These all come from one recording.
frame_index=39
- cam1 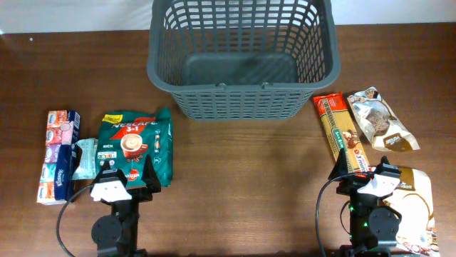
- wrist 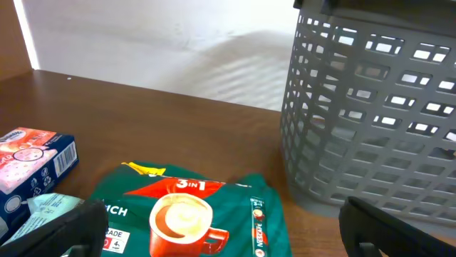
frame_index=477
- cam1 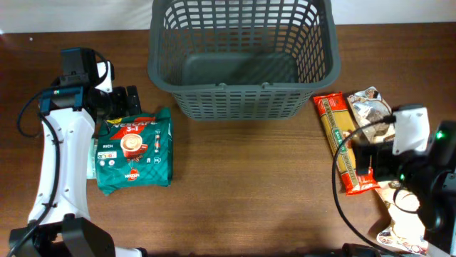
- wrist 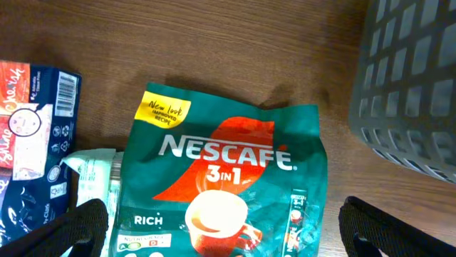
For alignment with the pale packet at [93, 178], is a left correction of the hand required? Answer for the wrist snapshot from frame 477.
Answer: yes
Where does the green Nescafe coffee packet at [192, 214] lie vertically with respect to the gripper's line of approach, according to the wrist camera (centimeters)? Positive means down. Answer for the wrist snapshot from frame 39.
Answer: 9.9
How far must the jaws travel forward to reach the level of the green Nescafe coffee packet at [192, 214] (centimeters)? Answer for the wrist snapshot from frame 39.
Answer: 9.3
